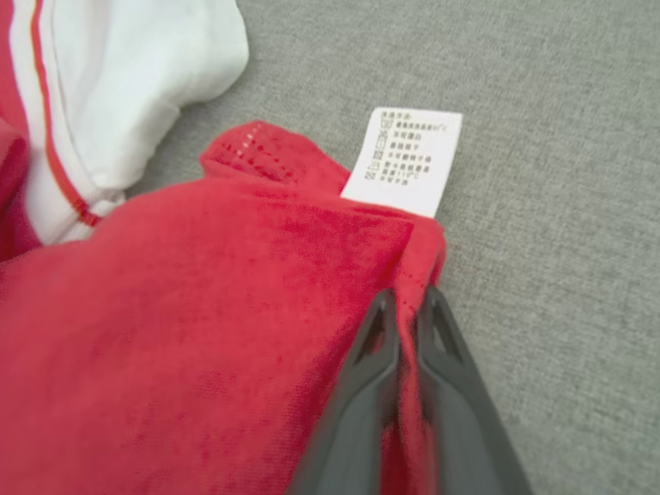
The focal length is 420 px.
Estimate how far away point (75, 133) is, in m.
0.119
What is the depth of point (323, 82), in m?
0.139
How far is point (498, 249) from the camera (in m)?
0.105
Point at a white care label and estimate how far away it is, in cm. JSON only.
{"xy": [404, 160], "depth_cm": 11.1}
